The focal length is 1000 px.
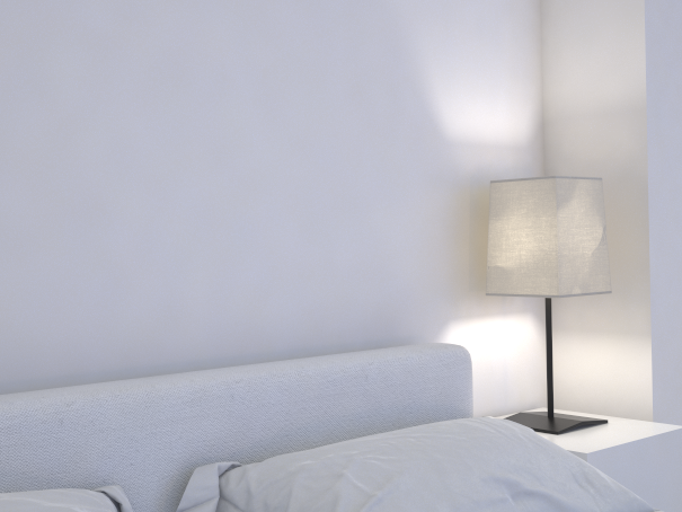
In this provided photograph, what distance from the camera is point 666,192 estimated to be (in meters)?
2.51

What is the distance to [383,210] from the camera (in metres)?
2.26

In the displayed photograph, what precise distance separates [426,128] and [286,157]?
0.44 m

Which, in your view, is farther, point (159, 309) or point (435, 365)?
point (435, 365)

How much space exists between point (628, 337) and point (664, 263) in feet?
0.67

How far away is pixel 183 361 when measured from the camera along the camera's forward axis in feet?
6.22

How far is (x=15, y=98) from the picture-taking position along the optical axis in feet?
5.47

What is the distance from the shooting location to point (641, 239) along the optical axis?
2.47m

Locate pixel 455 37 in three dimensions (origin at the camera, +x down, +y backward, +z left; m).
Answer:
(-0.53, -2.43, -0.28)

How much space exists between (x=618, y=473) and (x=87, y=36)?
1.40 metres

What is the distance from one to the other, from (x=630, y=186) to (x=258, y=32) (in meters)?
1.03

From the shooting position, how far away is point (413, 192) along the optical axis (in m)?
2.33

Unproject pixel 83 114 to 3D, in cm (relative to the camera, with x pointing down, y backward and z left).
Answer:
(-25, -176, 46)

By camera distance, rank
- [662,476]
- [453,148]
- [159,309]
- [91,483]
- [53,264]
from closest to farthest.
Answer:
[91,483]
[53,264]
[159,309]
[662,476]
[453,148]

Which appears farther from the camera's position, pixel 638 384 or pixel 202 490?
pixel 638 384

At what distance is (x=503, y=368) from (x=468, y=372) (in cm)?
38

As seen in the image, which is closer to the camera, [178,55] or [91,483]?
[91,483]

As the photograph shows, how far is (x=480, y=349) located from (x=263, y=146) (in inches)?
32.2

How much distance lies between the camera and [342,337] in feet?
7.13

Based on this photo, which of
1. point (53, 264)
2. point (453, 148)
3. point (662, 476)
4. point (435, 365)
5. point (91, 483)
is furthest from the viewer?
point (453, 148)

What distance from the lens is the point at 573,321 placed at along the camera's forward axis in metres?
2.62

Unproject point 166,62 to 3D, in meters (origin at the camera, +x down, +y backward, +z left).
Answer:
(-0.37, -1.87, 0.33)

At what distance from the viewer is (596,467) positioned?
209cm
